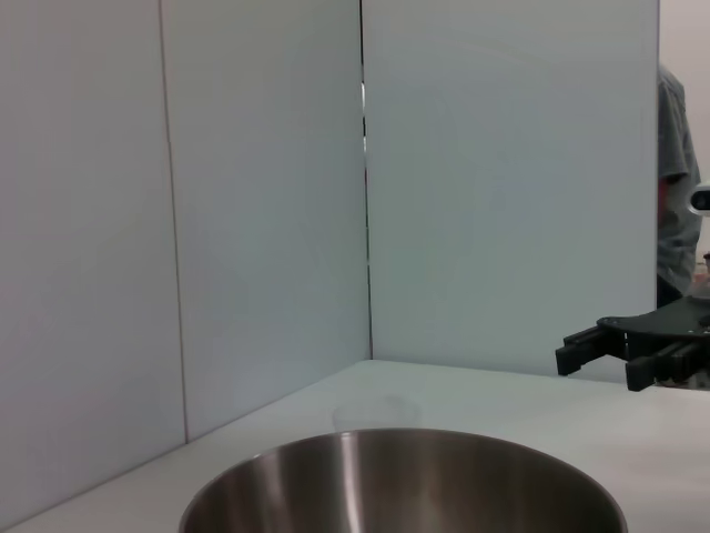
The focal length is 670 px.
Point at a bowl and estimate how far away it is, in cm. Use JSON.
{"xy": [412, 484], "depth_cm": 43.7}
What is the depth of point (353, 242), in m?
1.007
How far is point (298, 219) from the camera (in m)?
0.882
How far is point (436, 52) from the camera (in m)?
0.960
